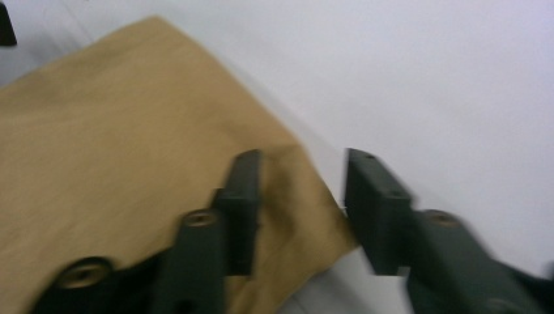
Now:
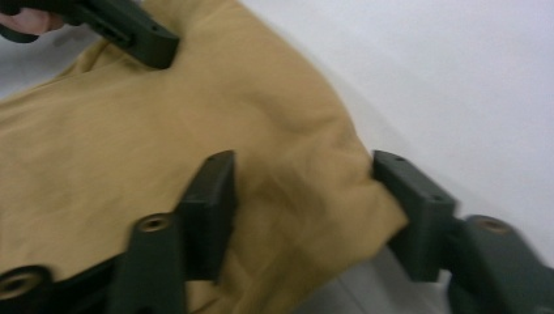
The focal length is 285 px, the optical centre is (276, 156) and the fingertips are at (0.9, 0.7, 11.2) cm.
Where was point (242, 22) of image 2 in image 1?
[205, 62]
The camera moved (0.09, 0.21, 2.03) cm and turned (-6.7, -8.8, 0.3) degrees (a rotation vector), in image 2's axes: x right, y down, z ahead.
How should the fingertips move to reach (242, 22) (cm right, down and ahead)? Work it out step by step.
Same point in image 1: (205, 62)
Lens distortion: small
Without the rotation = (205, 62) rotated by (6.7, 8.8, -0.3) degrees = (247, 27)
Shift in x = 247 - 242 = 5 px, too small to triangulate
Depth ≈ 15.3 cm
Right of the camera = (x - centre x) * depth / focal length = (242 - 276) * 15.3 / 285 = -1.8 cm
Down from the camera = (y - centre y) * depth / focal length = (22 - 156) * 15.3 / 285 = -7.2 cm
Offset = (right, down, depth) - fingertips = (-1.8, -7.2, 15.3) - (0.9, 0.7, 11.2) = (-2.7, -7.9, 4.1) cm
Would the fingertips close on that exact spot? no
